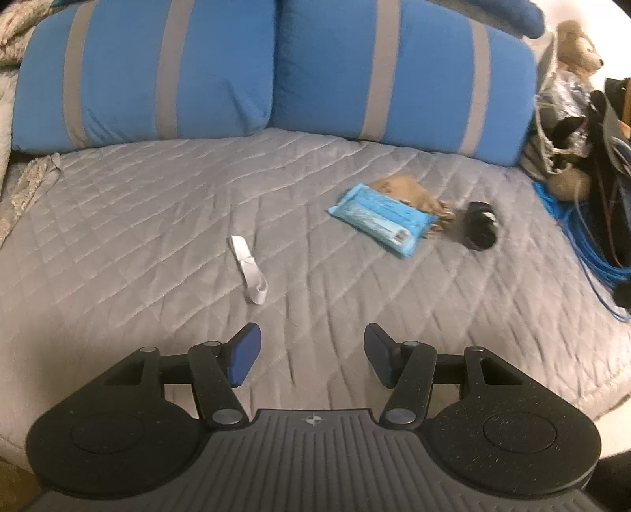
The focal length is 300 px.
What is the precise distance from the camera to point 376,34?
1.326 feet

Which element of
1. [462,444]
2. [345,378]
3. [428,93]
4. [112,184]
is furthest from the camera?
[428,93]

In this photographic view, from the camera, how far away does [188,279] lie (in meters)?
0.286

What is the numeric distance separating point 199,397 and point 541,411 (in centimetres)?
8.8

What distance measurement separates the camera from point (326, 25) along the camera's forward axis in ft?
1.302

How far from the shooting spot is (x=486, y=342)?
0.272 metres

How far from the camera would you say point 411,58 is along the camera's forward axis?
16.83 inches

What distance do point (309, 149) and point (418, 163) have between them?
0.679 feet

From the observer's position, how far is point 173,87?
41.0 cm

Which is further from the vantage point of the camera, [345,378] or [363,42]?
[363,42]

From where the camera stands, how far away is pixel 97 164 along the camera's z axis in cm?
42.4

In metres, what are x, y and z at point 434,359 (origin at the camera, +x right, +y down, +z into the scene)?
(0.041, 0.033, 0.089)

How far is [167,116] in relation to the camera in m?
0.445

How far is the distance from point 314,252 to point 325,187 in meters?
0.139

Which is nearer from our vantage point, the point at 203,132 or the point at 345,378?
the point at 345,378

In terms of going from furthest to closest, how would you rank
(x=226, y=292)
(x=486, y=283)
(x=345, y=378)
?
(x=486, y=283), (x=226, y=292), (x=345, y=378)

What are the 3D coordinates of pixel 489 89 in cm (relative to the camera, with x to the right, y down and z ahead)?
(37.1, -36.3, 45.4)

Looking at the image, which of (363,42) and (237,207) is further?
(363,42)

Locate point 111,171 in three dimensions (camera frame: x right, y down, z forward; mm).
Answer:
(-359, -163, 414)

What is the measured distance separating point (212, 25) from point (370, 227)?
45.3cm

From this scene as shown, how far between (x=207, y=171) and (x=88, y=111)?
11.95 inches

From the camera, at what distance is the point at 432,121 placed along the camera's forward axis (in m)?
0.501

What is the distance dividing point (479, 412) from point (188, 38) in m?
0.591
